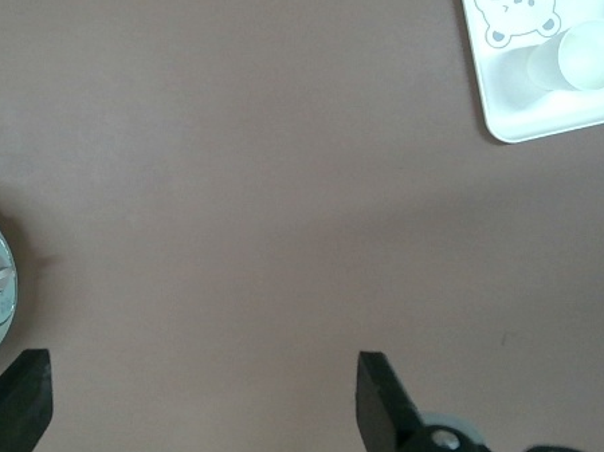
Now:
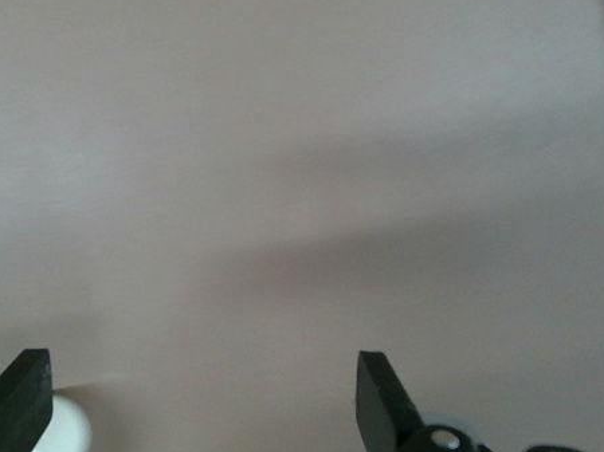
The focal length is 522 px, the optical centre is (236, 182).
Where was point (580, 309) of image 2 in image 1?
[446, 176]
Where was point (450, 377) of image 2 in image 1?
[372, 219]
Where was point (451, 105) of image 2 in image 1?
[364, 63]
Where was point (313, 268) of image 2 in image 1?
[290, 160]
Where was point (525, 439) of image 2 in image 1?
[417, 252]
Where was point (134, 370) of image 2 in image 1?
[194, 222]
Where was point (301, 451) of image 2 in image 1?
[289, 264]
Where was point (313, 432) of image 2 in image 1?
[295, 253]
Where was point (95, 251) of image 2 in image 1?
[169, 156]
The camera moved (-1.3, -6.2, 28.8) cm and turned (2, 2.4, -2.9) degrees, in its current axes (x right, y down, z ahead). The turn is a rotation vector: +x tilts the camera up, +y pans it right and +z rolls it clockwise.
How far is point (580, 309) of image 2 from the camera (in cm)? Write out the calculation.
Same point in image 1: (446, 176)
Lens distortion: small
Corrected for the turn = (446, 176) rotated by (-2, -2.4, 2.9) degrees = (421, 204)
Disparity in x = 421 - 580 = -159 px
Pixels from centre = 421 - 236 = 185 px
Depth = (focal length * move right - pixels from centre * move ahead) / disparity = (522 * (-1.3) - 185 * 28.8) / (-159) = (-678.6 - 5328) / (-159) = -6006.6 / (-159) = 37.8 cm
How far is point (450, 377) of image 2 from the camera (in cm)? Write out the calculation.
Same point in image 1: (372, 219)
Lens distortion: small
Corrected for the turn = (372, 219) rotated by (-2, -2.4, 2.9) degrees = (347, 243)
Disparity in y = 243 - 377 = -134 px
Pixels from centre = 243 - 182 = 61 px
Depth = (focal length * move down - pixels from centre * move ahead) / disparity = (522 * (-6.2) - 61 * 28.8) / (-134) = (-3236.4 - 1756.8) / (-134) = -4993.2 / (-134) = 37.3 cm
